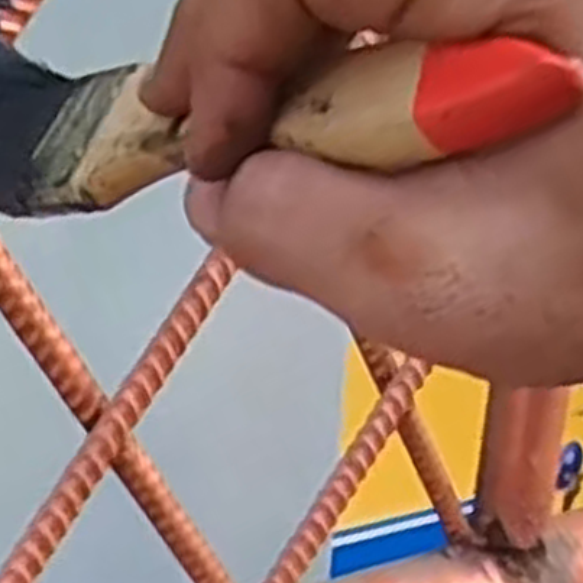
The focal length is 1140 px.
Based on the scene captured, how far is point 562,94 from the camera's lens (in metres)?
0.155

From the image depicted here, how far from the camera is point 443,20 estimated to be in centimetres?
16.4

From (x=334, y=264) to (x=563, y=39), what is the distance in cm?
4.5

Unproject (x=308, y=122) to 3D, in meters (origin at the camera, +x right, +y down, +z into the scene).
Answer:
(0.003, -0.027, 0.184)

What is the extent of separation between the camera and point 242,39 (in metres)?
0.175

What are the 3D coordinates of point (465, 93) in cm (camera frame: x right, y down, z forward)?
(2.4, -2.8, 16.1)

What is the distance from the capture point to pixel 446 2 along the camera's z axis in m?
0.161

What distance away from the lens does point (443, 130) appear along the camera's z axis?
0.538 feet

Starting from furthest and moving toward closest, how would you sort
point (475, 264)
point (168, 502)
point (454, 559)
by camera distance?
point (454, 559), point (168, 502), point (475, 264)

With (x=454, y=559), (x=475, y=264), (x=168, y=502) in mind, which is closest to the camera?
(x=475, y=264)

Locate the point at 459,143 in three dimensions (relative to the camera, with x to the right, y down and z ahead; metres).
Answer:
(0.024, -0.021, 0.164)

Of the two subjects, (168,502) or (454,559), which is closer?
(168,502)

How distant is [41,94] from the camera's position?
0.269 meters

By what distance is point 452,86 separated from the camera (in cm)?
16.2

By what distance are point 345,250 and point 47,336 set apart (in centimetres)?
16.9

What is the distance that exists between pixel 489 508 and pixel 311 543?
0.103m

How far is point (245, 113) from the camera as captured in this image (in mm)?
182

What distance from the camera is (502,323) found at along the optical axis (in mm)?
167

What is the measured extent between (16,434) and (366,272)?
0.279 meters

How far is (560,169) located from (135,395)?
0.196m

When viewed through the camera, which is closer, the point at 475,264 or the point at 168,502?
the point at 475,264
